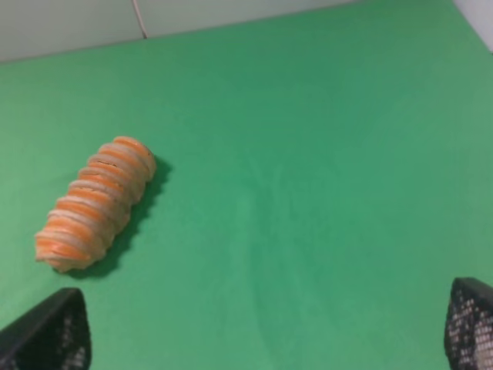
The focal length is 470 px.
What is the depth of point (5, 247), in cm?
45.4
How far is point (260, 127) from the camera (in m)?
0.525
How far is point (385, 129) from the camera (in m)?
0.504
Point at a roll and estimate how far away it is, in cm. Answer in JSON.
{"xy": [93, 205], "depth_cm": 41.8}
